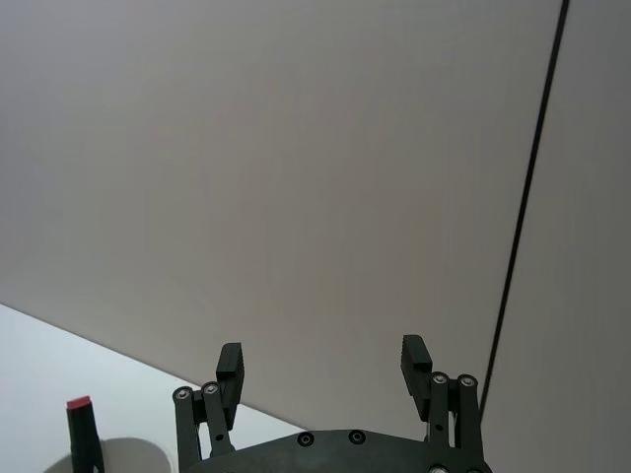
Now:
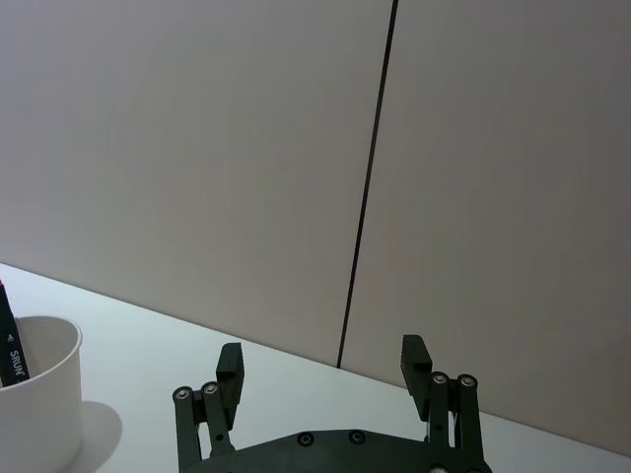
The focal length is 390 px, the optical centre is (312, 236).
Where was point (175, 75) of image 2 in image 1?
[275, 147]
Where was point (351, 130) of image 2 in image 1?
[492, 206]
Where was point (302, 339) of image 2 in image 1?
hidden
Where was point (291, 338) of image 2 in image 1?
hidden
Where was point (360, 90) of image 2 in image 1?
[505, 158]
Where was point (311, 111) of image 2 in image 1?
[438, 184]
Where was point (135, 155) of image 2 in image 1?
[226, 231]
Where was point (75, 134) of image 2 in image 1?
[164, 209]
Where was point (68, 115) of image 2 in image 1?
[159, 190]
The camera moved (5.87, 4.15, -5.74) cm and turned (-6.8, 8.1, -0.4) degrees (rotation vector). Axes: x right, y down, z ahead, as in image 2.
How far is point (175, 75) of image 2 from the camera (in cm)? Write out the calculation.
Match in image 1: (275, 147)
Lens distortion: small
With the camera's turn undone = (275, 147) rotated by (6.8, -8.1, 0.4) degrees = (217, 93)
Disparity in x = 217 - 175 = 42 px
Pixels from centre = 217 - 312 = -95 px
Depth = (focal length * move right - pixels from centre * move ahead) / disparity = (390 * 5.87 - (-95) * (-5.74)) / 42 = (2289.3 - 545.3) / 42 = 1744 / 42 = 41.5 cm
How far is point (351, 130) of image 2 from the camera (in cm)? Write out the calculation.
Match in image 1: (492, 206)
Lens distortion: small
With the camera's turn undone = (492, 206) rotated by (6.8, -8.1, 0.4) degrees = (431, 163)
Disparity in x = 431 - 351 = 80 px
Pixels from centre = 431 - 312 = 119 px
Depth = (focal length * move right - pixels from centre * move ahead) / disparity = (390 * 5.87 - 119 * (-5.74)) / 80 = (2289.3 - (-683.06)) / 80 = 2972.36 / 80 = 37.2 cm
